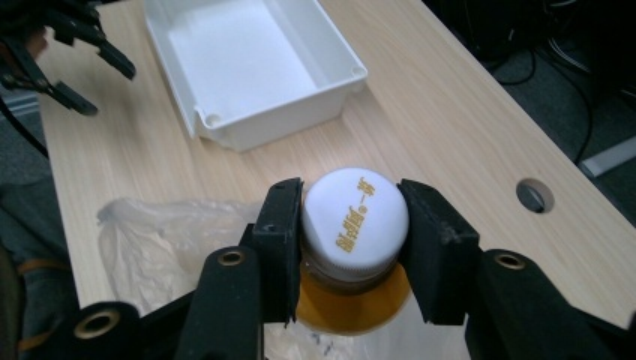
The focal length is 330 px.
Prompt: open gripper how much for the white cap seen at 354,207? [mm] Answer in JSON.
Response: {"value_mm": 27}

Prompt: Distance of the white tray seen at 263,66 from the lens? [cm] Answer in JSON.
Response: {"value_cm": 47.5}

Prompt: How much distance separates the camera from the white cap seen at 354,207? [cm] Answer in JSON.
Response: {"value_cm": 8.6}

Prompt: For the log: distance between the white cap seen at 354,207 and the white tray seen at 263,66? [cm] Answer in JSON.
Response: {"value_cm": 43.5}

